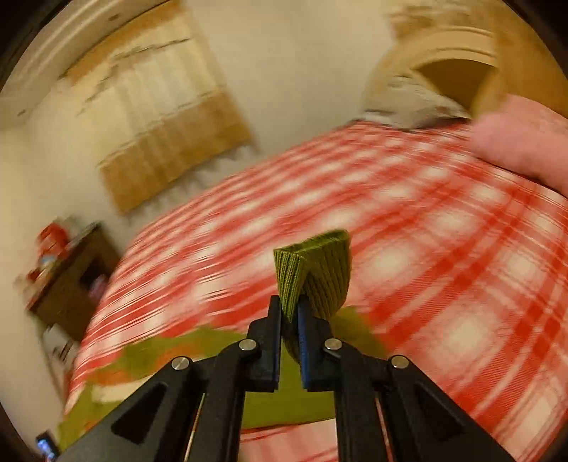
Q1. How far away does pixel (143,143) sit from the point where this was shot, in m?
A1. 1.48 meters

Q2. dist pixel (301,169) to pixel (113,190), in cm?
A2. 185 centimeters

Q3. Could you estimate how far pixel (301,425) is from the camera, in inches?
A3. 7 inches

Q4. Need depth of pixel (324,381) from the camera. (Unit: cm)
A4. 6 centimeters

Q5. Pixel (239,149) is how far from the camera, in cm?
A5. 182 centimeters

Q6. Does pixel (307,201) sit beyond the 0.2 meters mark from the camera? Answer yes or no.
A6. Yes

